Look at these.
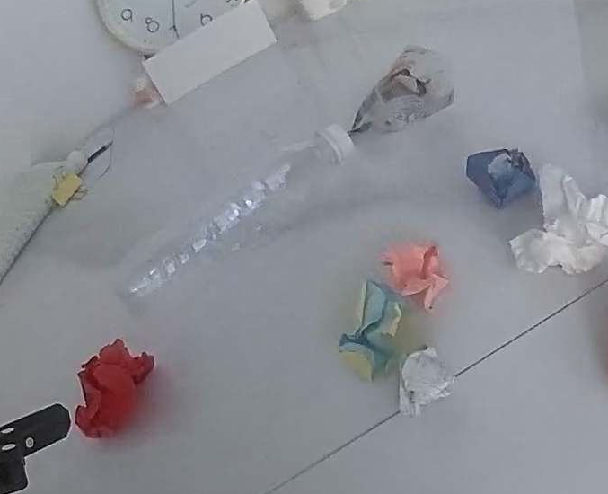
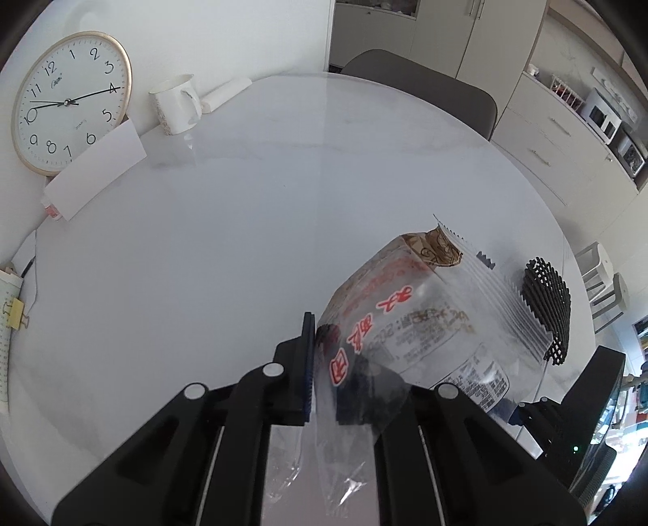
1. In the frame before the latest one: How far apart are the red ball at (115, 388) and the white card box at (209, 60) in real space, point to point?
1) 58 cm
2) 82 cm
1)
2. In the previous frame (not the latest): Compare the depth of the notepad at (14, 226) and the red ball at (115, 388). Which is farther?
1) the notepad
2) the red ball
1)
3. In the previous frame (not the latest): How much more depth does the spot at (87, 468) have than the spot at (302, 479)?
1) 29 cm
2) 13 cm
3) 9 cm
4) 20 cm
3)
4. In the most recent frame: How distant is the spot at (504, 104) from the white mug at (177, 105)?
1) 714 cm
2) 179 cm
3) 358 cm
2)
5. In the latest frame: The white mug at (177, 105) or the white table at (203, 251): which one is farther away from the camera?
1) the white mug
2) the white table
1)
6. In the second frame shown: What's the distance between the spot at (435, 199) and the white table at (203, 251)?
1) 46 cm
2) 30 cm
2)
